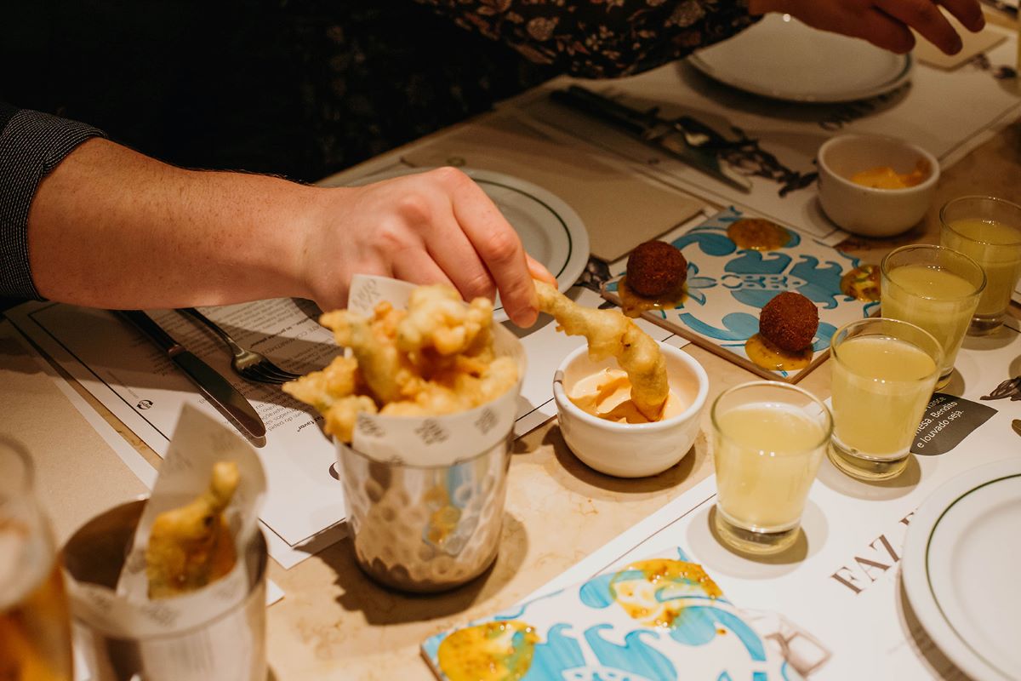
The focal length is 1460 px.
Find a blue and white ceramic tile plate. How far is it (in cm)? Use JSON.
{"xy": [750, 291], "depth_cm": 84.8}
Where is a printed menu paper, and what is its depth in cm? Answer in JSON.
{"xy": [288, 420], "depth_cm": 75.7}
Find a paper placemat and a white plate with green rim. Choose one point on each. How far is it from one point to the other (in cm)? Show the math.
Paper placemat: at (567, 180), depth ≈ 96.8 cm
White plate with green rim: at (529, 223), depth ≈ 90.0 cm
Difference across the image ≈ 4.2 cm
Depth difference = 96.8 - 90.0 = 6.8 cm
Distance = √(difference across the image² + depth difference²) = √(4.2² + 6.8²) = 8.0 cm
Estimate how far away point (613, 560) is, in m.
0.69
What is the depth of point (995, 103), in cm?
106.2
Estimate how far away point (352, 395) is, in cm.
63.1
